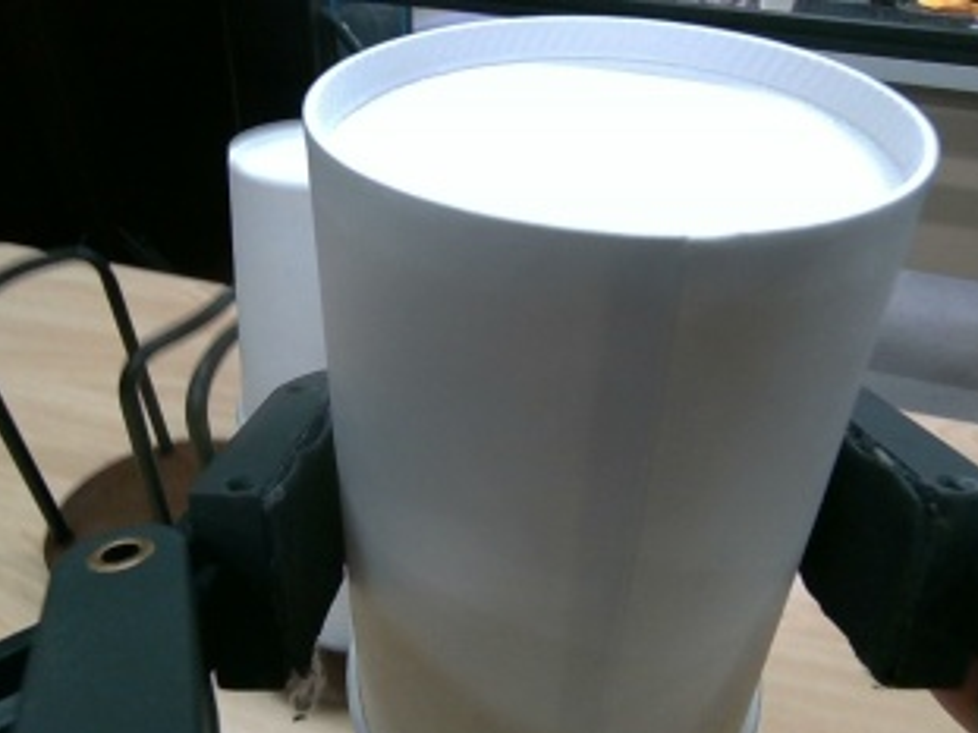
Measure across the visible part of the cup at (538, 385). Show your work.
Real size ≈ 4.9 cm
Edge pixels: (334, 385), (856, 385)
Size in the image = 856 - 334 = 522 px
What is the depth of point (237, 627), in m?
0.069
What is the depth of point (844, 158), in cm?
6.3
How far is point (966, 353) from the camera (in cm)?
178.3
